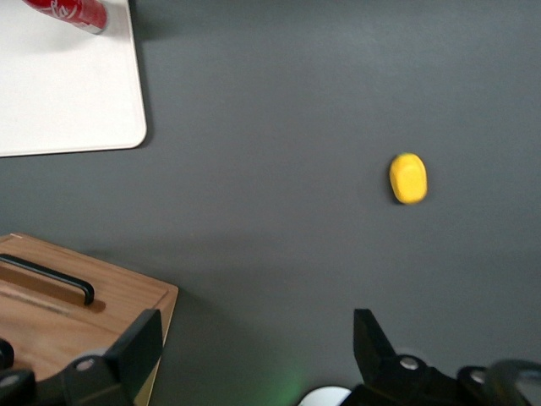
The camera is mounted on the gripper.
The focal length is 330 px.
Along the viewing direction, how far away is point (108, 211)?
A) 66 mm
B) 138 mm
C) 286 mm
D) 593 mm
D)
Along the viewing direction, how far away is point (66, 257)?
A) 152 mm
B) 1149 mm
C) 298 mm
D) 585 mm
D)
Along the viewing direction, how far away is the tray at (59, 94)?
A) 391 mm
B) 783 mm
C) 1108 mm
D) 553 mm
D)
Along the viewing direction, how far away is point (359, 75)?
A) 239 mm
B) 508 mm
B)
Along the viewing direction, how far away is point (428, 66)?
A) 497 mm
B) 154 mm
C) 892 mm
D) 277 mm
A)
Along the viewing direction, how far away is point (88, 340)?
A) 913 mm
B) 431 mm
B)
